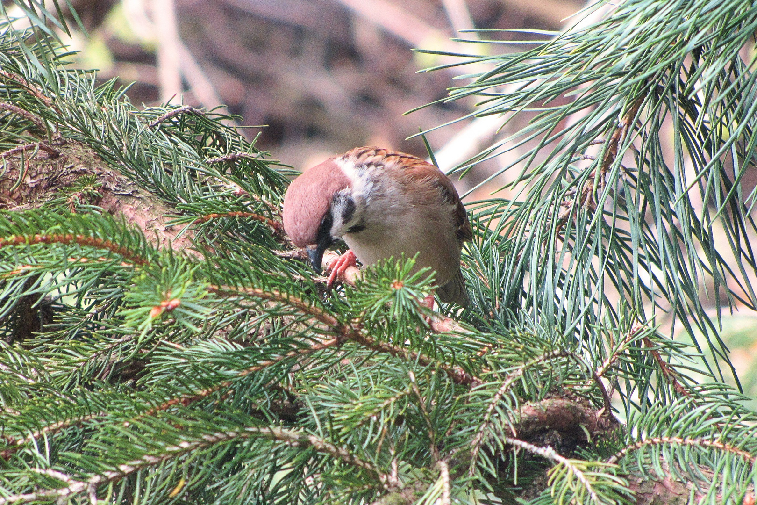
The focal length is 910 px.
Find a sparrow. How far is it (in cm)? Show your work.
Position in the image: (380, 215)
Edge pixels: (288, 189), (469, 239)
Apparent span = sqrt((469 - 288)**2 + (239 - 189)**2) = 188 px
Physical span ~ 6.5 cm
Depth = focal length * physical span / apparent span = 910 * 6.5 / 188 = 31.5 cm
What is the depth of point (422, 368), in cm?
18.6
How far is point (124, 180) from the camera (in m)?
0.24
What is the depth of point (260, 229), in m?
0.26
